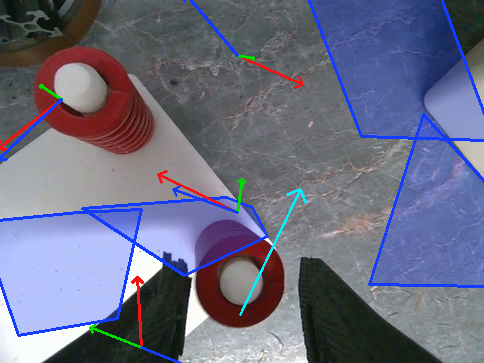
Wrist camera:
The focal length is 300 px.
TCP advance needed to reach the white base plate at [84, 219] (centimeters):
4.8
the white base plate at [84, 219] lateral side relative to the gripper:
left
